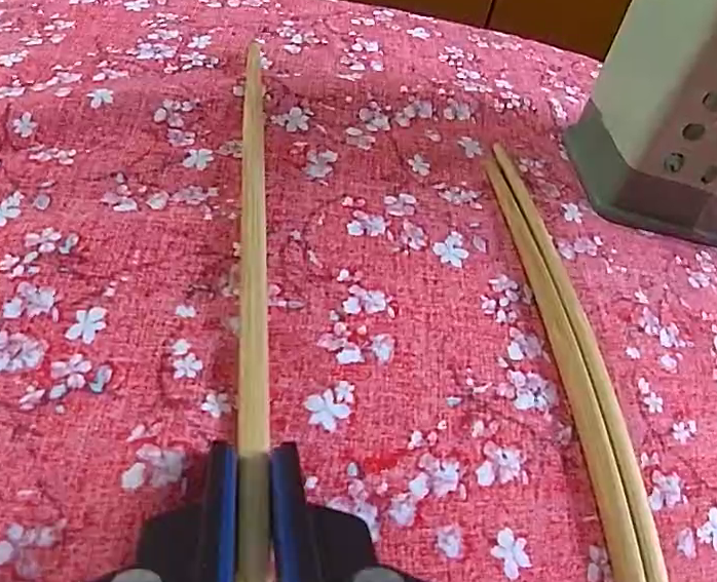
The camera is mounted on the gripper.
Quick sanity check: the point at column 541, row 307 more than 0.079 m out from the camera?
yes

